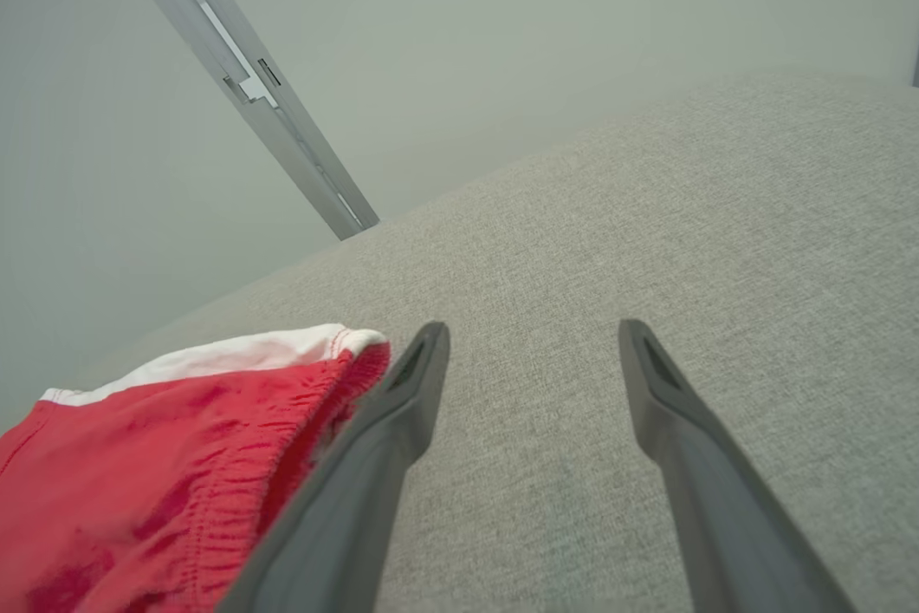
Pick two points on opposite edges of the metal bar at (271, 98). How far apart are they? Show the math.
Physical size ≈ 7.7 cm
Edge pixels: (244, 119), (290, 85)
Size in the image = √((290 - 244)² + (119 - 85)²) = 57 px
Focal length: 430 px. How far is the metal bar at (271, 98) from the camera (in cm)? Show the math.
Distance = focal length · physical size / size in the image = 430 · 7.7 / 57 = 58.1 cm
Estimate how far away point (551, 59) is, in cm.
58.9
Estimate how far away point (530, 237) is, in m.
0.25
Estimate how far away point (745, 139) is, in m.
0.25
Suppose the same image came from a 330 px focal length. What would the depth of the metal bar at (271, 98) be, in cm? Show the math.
Distance = focal length · physical size / size in the image = 330 · 7.7 / 57 = 44.6 cm
